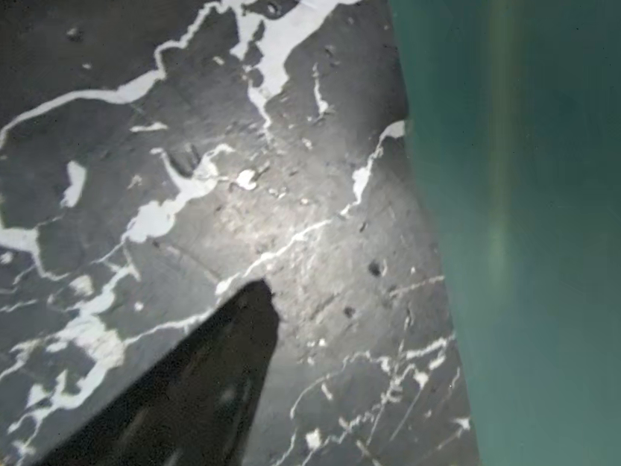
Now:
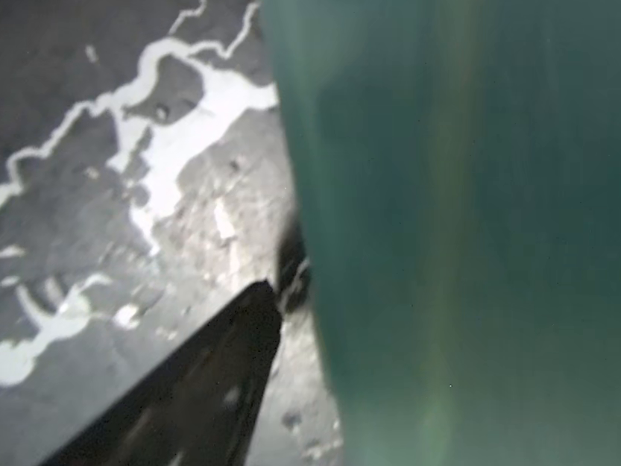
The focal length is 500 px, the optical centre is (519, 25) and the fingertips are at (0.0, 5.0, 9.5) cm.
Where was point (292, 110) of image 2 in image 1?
out of view
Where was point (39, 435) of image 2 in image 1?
[178, 278]
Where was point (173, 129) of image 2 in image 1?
[280, 22]
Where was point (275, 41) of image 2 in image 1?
out of view
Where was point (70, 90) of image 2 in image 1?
out of view
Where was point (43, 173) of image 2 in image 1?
[181, 61]
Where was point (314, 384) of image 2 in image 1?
[394, 236]
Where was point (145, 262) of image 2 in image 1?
[260, 134]
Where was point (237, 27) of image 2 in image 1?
out of view
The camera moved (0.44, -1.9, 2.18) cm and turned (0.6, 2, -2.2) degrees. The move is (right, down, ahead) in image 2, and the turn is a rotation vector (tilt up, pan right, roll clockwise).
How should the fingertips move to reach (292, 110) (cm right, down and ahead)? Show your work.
In image 1: out of view, so can't triangulate
Depth by eye ~ 8.2 cm
Right of the camera = (x - centre x) * depth / focal length = (292 - 519) * 8.2 / 500 = -3.7 cm
Down from the camera = (y - centre y) * depth / focal length = (110 - 25) * 8.2 / 500 = 1.4 cm
Offset = (right, down, depth) - fingertips = (-3.7, 1.4, 8.2) - (0.0, 5.0, 9.5) = (-3.7, -3.6, -1.3) cm
Between the fingers? no
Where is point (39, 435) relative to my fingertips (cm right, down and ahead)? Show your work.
In image 1: (178, 278)
Lens distortion: small
Corrected for the turn = (178, 278) rotated by (-0.6, -2, 2.2) degrees = (140, 277)
Parallax in y = 277 - 435 = -158 px
Pixels from centre = 277 - 25 = 252 px
Depth = (focal length * move down - pixels from centre * move ahead) / parallax = (500 * (-1.9) - 252 * 2.18) / (-158) = (-950 - 549.36) / (-158) = -1499.36 / (-158) = 9.5 cm
Right of the camera ~ -9.1 cm
Down from the camera ~ 7.3 cm
Offset = (right, down, depth) - fingertips = (-9.1, 7.3, 9.5) - (0.0, 5.0, 9.5) = (-9.1, 2.3, 0.0) cm
Between the fingers? no
